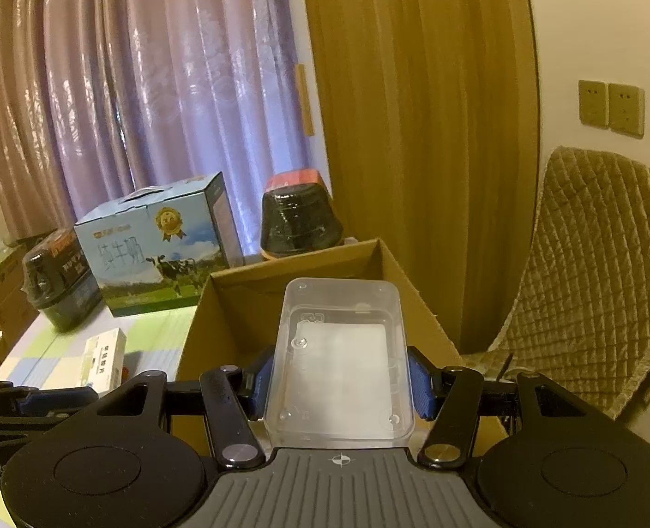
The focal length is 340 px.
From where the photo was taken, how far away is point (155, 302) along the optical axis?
577 mm

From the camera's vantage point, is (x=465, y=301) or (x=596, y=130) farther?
(x=465, y=301)

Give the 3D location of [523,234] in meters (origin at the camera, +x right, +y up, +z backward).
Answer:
(0.501, 0.078, -0.774)

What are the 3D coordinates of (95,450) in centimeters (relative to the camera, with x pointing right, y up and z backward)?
(-4.5, -3.6, -4.9)

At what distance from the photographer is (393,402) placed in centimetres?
11.0

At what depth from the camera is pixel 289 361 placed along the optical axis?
0.409ft

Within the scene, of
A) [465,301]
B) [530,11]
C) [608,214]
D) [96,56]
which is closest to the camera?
[608,214]

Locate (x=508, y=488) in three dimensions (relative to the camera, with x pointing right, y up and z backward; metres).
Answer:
(0.030, -0.037, -0.042)

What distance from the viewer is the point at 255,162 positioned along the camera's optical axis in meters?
1.404

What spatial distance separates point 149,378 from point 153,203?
1.587 ft

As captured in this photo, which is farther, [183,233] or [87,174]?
[87,174]

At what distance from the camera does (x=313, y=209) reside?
487 mm

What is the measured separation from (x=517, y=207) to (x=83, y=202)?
5.826ft

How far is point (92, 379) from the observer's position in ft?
1.255

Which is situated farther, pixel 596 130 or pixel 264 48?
pixel 264 48

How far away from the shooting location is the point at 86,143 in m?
1.259

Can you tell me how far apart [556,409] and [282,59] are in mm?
1455

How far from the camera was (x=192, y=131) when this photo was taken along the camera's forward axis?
1344 mm

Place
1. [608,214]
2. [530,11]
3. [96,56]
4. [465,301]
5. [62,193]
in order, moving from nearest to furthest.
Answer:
[608,214] → [530,11] → [465,301] → [96,56] → [62,193]

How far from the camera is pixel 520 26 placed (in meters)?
0.534

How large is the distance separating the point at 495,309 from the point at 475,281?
13.3 cm

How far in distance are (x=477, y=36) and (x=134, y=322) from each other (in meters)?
0.879

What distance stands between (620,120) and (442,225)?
0.457 metres
